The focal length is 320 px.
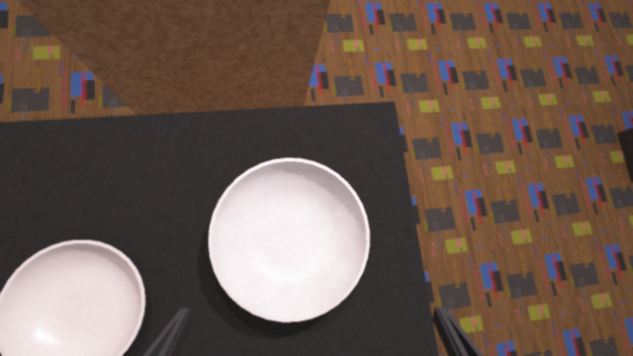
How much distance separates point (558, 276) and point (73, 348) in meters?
1.667

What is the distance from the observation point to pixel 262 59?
3.014 feet

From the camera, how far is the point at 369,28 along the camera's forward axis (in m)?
1.470

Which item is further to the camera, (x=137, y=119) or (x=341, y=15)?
(x=341, y=15)

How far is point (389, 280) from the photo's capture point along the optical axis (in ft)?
1.185

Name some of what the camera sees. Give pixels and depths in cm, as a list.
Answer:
- bowl [289, 239]: 35.0 cm

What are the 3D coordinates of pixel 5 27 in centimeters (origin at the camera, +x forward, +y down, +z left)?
(123.5, -58.1, 119.8)

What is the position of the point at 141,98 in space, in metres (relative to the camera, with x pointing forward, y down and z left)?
(1.057, -0.262, 0.575)

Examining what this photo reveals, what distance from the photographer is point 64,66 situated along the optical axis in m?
1.238

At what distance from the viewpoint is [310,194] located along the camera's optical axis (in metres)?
0.357

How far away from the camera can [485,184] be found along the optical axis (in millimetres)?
1400

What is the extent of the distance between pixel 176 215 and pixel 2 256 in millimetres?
163

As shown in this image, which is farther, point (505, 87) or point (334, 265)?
point (505, 87)

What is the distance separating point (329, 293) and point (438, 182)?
3.832ft

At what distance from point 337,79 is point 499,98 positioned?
2.538 ft

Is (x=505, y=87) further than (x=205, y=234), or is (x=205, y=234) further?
(x=505, y=87)

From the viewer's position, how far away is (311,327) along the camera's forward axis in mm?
339

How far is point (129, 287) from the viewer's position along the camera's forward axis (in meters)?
0.316
